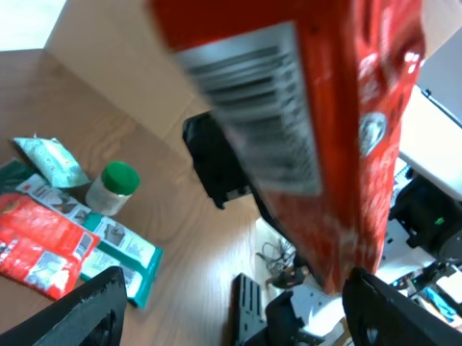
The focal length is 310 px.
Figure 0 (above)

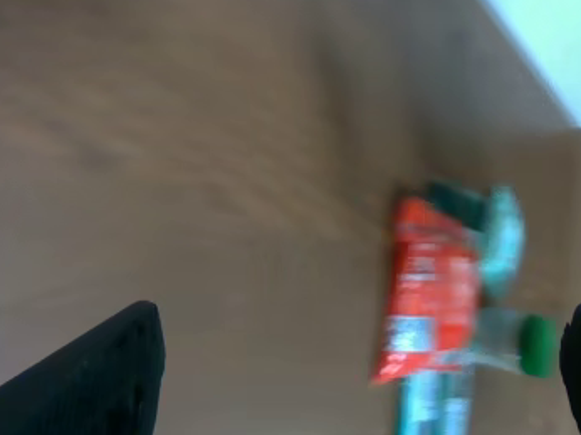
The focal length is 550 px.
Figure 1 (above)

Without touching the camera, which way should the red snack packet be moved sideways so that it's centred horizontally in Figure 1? left
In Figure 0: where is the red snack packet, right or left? left
